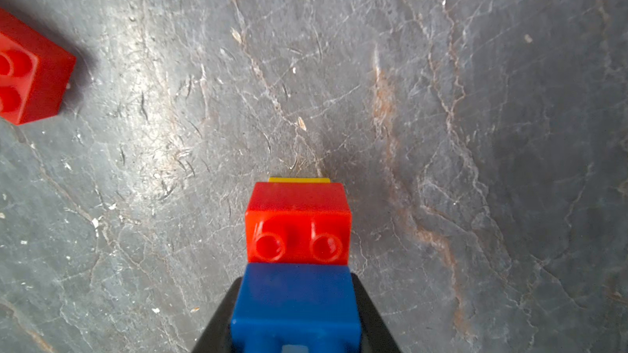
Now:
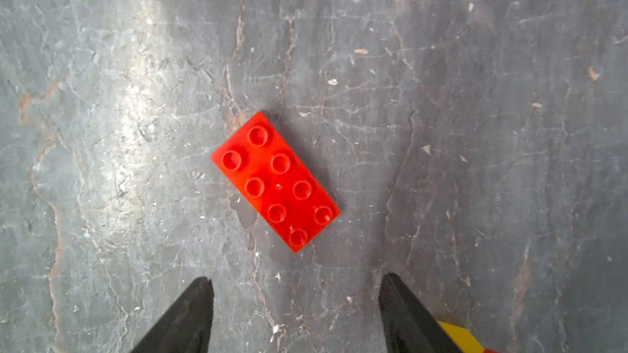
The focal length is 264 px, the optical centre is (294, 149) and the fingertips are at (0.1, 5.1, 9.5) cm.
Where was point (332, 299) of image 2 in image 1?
[138, 180]
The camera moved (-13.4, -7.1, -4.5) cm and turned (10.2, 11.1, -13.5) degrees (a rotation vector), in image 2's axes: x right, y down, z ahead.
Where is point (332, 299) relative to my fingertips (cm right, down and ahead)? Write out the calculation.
Match in image 1: (138, 180)
Lens distortion: small
With the camera's turn undone = (138, 180) rotated by (-10.2, -11.1, 13.5) degrees = (44, 186)
Disparity in x = 44 - 332 = -288 px
Pixels from centre = 44 - 294 = -250 px
Depth = (focal length · move right - pixels from centre · move ahead) / disparity = (264 · (-13.4) - (-250) · (-4.5)) / (-288) = (-3537.6 - 1125) / (-288) = -4662.6 / (-288) = 16.2 cm
Right of the camera ≈ 2.4 cm
Down from the camera ≈ 8.6 cm
From the fingertips = (right, down, depth) - fingertips = (2.4, 8.6, 16.2) - (0.1, 5.1, 9.5) = (2.3, 3.5, 6.7) cm
Is that point where the fingertips would close? no
